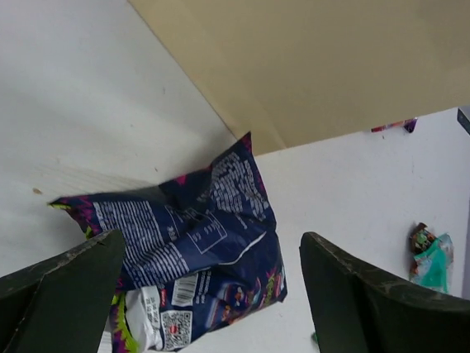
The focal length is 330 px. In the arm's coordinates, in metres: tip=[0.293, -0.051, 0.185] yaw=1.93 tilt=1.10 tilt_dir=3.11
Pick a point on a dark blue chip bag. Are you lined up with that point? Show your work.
Dark blue chip bag: at (203, 264)
Spot straight below the gripper: (127, 234)
Gap right in the image ≈ 0.049 m
Gap up in the image ≈ -0.022 m
Image right, in the arm's axes = (cos(yaw), sin(yaw)) = (cos(1.93), sin(1.93)) = (-0.352, 0.936)
Image up, in the arm's axes = (-sin(yaw), cos(yaw)) = (-0.936, -0.352)
Move = gap right × image right + gap up × image up = 0.049 × (-0.352, 0.936) + (-0.022) × (-0.936, -0.352) = (0.003, 0.054) m
New position = tip + move = (0.293, -0.051) + (0.003, 0.054) = (0.296, 0.003) m
Distance to move = √(0.003² + 0.054²) = 0.054 m
Lined up (within 0.02 m)? 0.054 ≥ 0.02, so no
